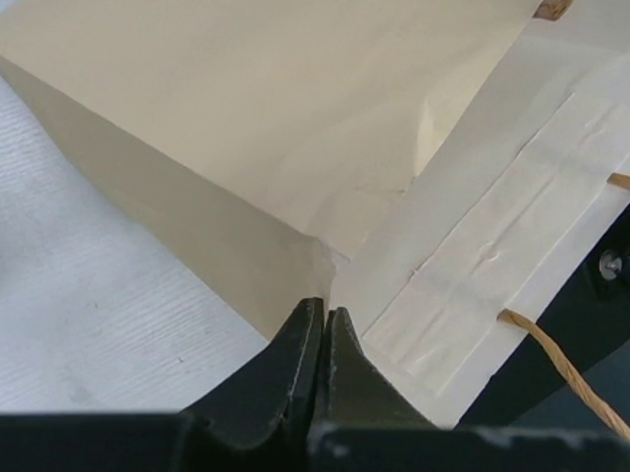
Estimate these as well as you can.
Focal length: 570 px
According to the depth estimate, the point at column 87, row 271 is 36.6 cm from the camera.
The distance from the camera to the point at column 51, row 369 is 36.1 cm.
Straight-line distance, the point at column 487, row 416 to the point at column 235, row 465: 49.5 cm.
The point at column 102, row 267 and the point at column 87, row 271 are 0.9 cm apart.
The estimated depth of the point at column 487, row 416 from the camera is 49.0 cm.
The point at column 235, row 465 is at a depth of 4.3 cm.
